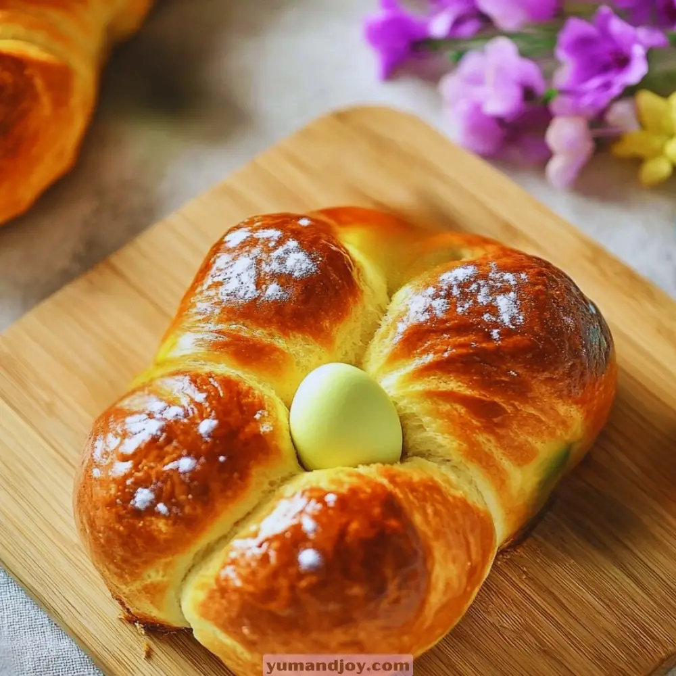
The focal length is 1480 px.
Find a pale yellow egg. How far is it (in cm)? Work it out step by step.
Pixel: (343, 419)
Opposite edges: (296, 395), (400, 450)
Apparent span = sqrt((400 - 296)^2 + (450 - 395)^2) = 118 px
Physical span: about 4.3 cm
Distance from the camera = focal length * physical span / apparent span = 1480 * 4.3 / 118 = 53.9 cm
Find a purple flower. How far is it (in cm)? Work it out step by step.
Pixel: (495, 101)
Opposite edges: (484, 48), (503, 153)
Apparent span = sqrt((503 - 484)^2 + (153 - 48)^2) = 107 px
Physical span: about 5.2 cm
Distance from the camera = focal length * physical span / apparent span = 1480 * 5.2 / 107 = 71.9 cm
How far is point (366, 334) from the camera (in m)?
0.572
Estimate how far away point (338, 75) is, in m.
0.772
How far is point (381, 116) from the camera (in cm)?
70.2
